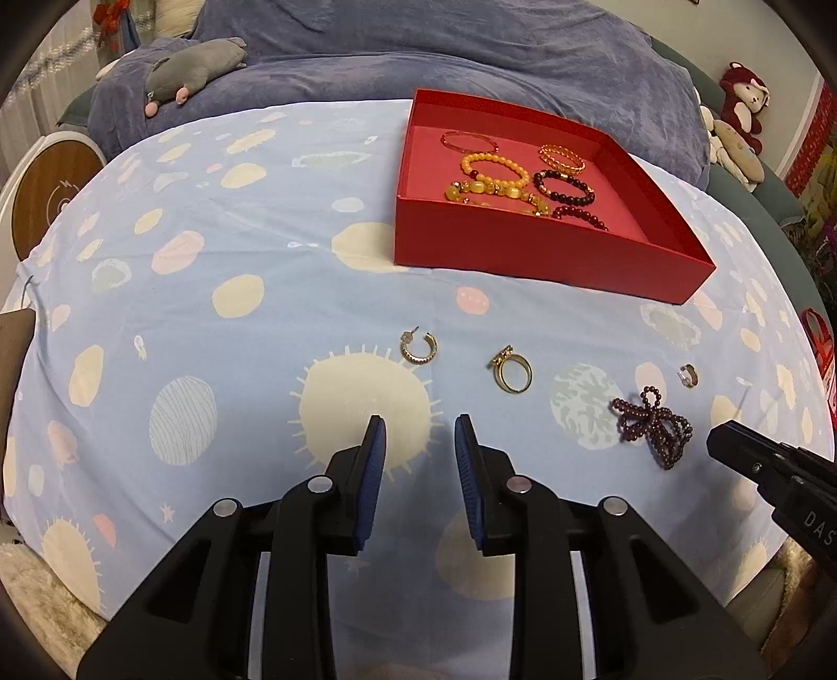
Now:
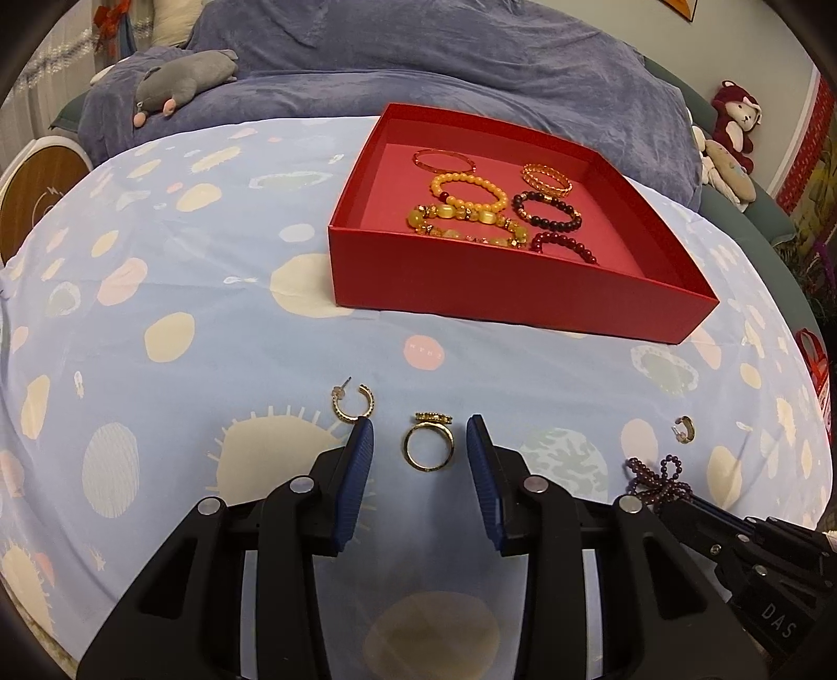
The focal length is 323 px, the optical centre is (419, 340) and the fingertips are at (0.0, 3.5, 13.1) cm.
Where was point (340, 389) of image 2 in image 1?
[409, 334]
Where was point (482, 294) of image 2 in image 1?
[517, 253]
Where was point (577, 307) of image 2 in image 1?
[593, 268]
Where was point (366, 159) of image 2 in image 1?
[410, 140]
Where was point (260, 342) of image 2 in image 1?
[330, 295]
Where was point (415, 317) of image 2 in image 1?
[462, 273]
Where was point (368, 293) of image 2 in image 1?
[423, 253]
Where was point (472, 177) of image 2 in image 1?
[496, 157]
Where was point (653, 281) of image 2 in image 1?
[657, 247]
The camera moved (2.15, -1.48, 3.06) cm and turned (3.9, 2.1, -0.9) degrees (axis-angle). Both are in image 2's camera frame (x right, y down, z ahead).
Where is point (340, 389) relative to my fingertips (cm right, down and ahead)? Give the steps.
Same point in image 1: (409, 334)
Lens distortion: small
With the camera's turn undone = (409, 334) rotated by (-3.9, -2.1, 0.9) degrees = (397, 356)
Shift in x = 397 - 340 = 57 px
Pixels from centre = 397 - 419 = -22 px
Depth = (focal length * move right - pixels from centre * move ahead) / shift = (323 * 2.15 - (-22) * 3.06) / 57 = (694.45 - (-67.32)) / 57 = 761.77 / 57 = 13.4 cm
Right of the camera = (x - centre x) * depth / focal length = (340 - 419) * 13.4 / 323 = -3.3 cm
Down from the camera = (y - centre y) * depth / focal length = (389 - 340) * 13.4 / 323 = 2.0 cm
Offset = (right, down, depth) - fingertips = (-3.3, 2.0, 13.4) - (0.0, 3.5, 13.1) = (-3.3, -1.5, 0.3) cm
If I closed now, would that point be between the fingertips? maybe
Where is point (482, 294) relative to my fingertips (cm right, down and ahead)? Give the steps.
Same point in image 1: (517, 253)
Lens distortion: too large to triangulate
Depth: about 15.1 cm
Right of the camera = (x - centre x) * depth / focal length = (482 - 419) * 15.1 / 323 = 2.9 cm
Down from the camera = (y - centre y) * depth / focal length = (294 - 340) * 15.1 / 323 = -2.2 cm
Offset = (right, down, depth) - fingertips = (2.9, -2.2, 15.1) - (0.0, 3.5, 13.1) = (2.9, -5.7, 2.0) cm
If I closed now, would that point be between the fingertips? no
